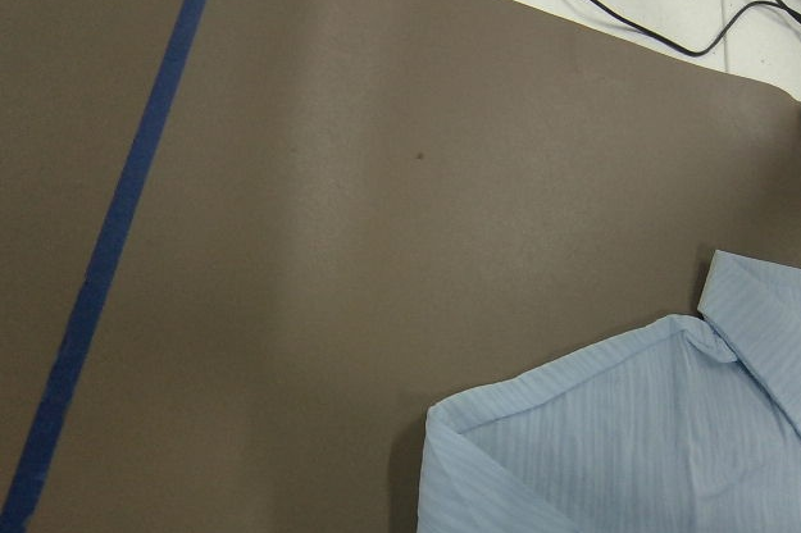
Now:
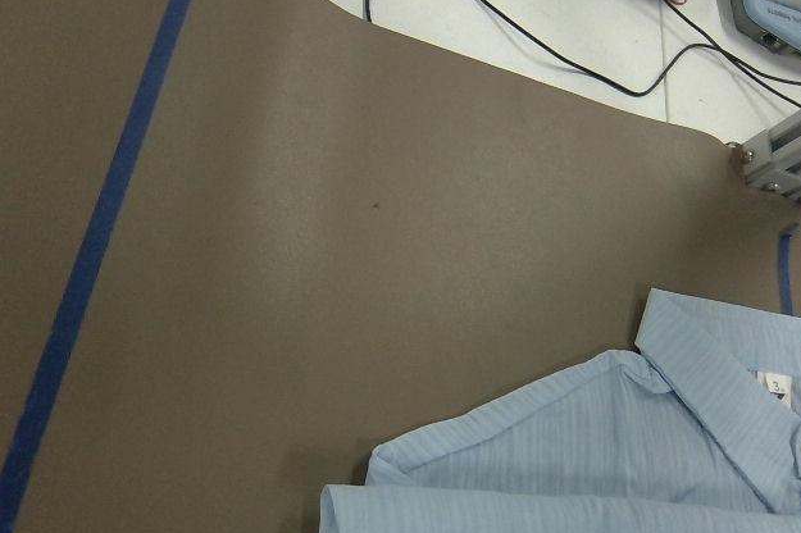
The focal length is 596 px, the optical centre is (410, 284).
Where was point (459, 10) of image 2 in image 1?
out of view
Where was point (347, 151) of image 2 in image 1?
[390, 99]
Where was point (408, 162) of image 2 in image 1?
[454, 111]
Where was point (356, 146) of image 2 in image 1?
[400, 94]
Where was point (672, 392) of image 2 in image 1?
[738, 361]
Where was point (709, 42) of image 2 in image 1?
[773, 0]
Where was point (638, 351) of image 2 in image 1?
[702, 317]
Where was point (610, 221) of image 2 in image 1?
[671, 177]
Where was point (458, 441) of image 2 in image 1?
[506, 406]
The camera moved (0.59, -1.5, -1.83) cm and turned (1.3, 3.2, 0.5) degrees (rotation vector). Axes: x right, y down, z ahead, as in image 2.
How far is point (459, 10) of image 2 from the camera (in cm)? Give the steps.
Same point in image 1: out of view, so can't triangulate
Depth by eye ≈ 52.7 cm
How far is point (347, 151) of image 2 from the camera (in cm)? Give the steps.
Same point in image 1: (390, 99)
Lens distortion: small
With the camera's turn undone = (390, 99) rotated by (-1.3, -3.2, -0.5) degrees = (355, 113)
Disparity in y = 113 - 151 = -38 px
Pixels from centre = 113 - 284 = -171 px
Depth = (focal length * move down - pixels from centre * move ahead) / disparity = (596 * (-1.5) - (-171) * (-1.83)) / (-38) = (-894 - 312.93) / (-38) = -1206.93 / (-38) = 31.8 cm
